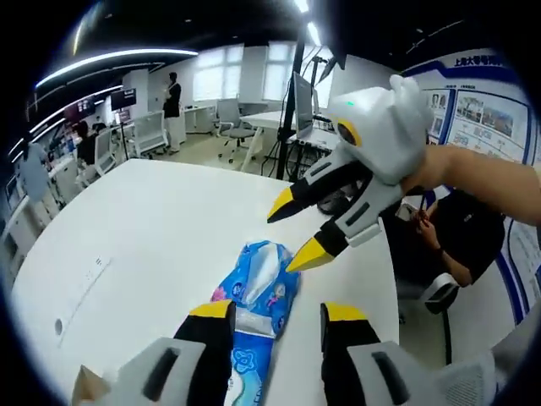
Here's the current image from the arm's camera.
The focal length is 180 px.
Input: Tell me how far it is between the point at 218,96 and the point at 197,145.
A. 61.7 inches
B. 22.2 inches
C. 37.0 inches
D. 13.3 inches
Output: A
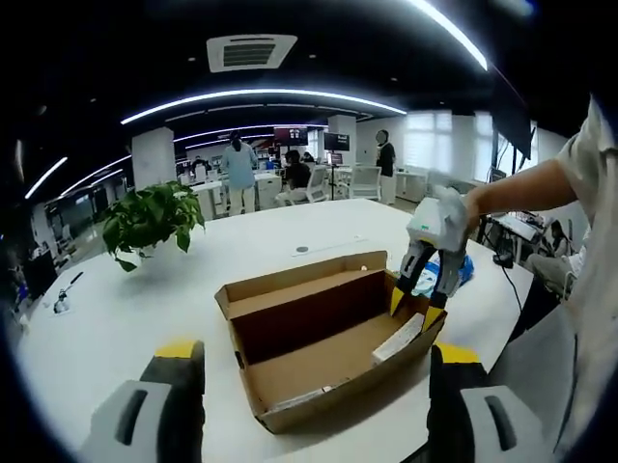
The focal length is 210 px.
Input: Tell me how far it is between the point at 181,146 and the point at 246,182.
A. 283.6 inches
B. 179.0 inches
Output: B
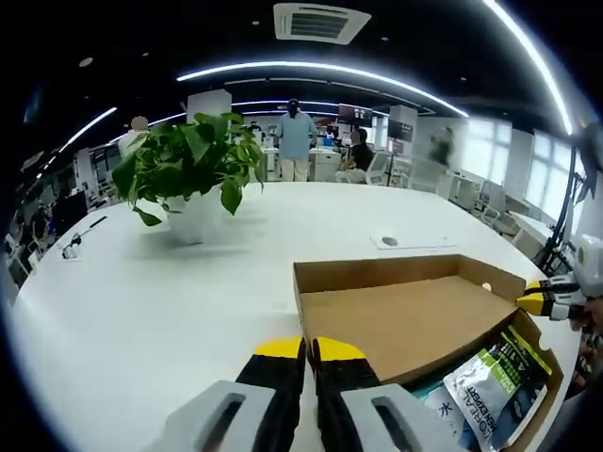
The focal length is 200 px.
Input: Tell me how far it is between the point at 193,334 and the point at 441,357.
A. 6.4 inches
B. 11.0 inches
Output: B
